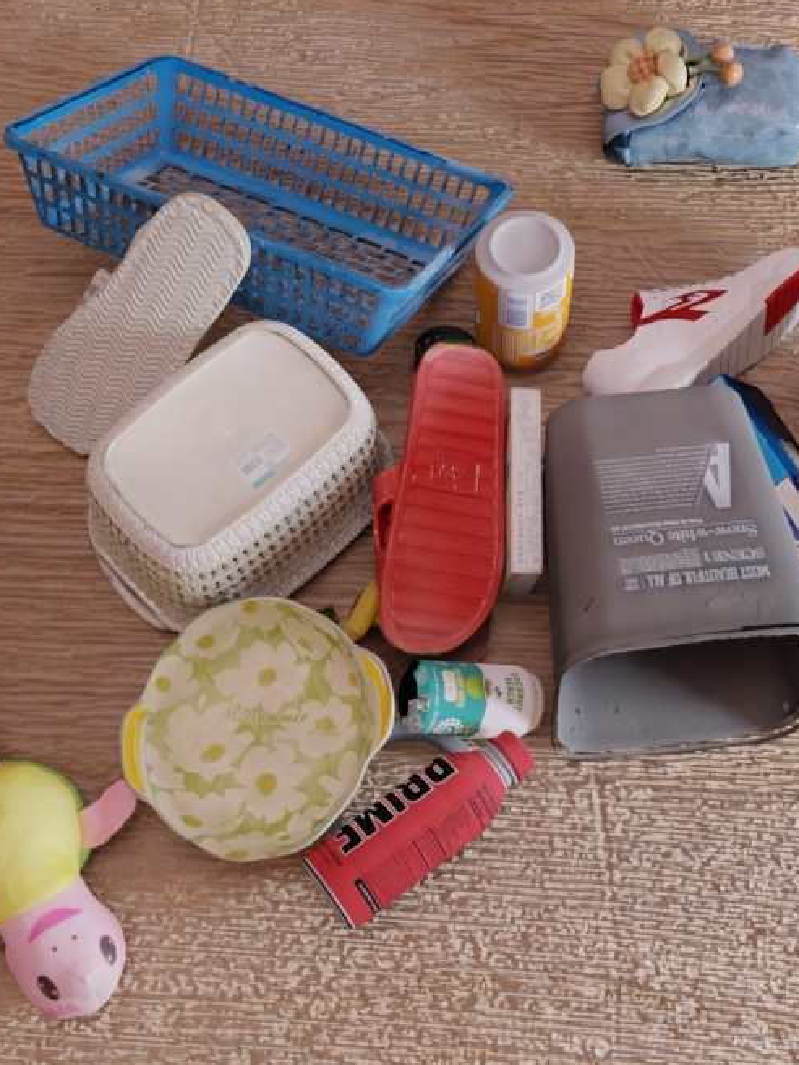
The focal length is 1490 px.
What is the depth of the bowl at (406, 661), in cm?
116.7
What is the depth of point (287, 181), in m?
1.210
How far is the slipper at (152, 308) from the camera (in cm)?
118.3
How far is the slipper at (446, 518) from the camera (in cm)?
115.5
